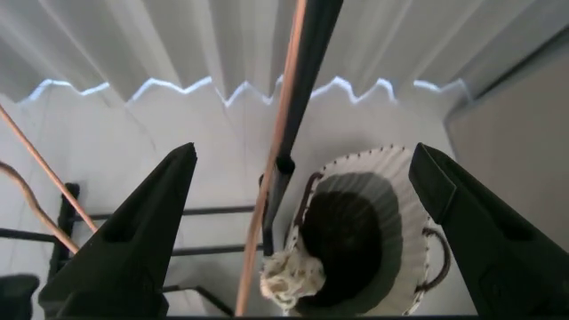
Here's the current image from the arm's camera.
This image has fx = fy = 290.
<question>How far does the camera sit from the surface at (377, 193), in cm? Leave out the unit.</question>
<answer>93</answer>
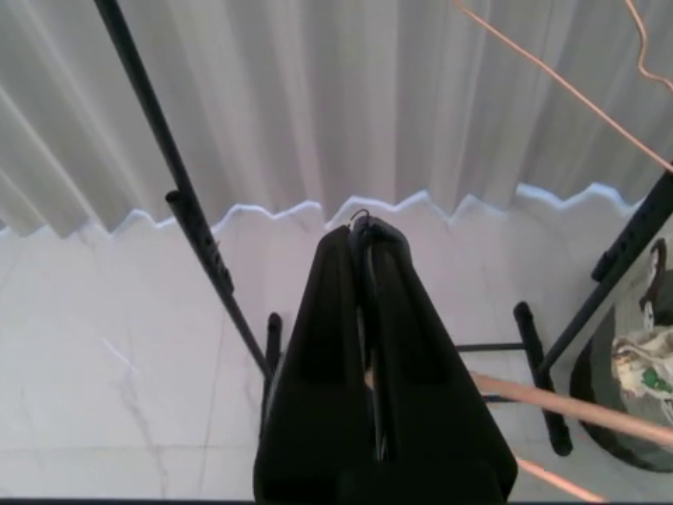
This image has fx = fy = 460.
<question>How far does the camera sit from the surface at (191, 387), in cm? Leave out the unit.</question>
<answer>125</answer>
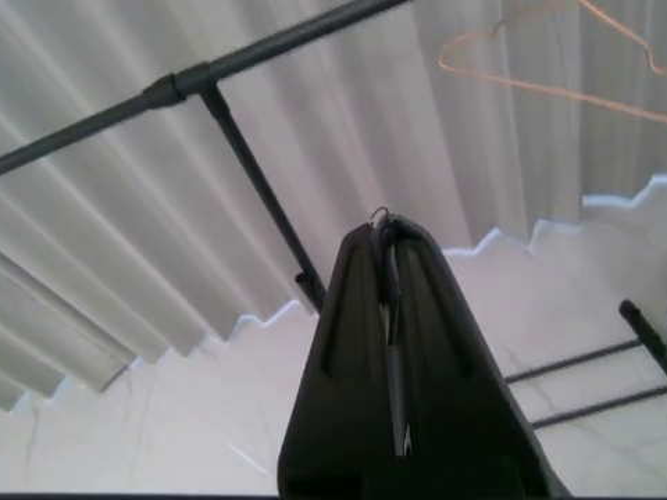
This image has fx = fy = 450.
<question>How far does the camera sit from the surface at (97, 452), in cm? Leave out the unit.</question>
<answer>163</answer>
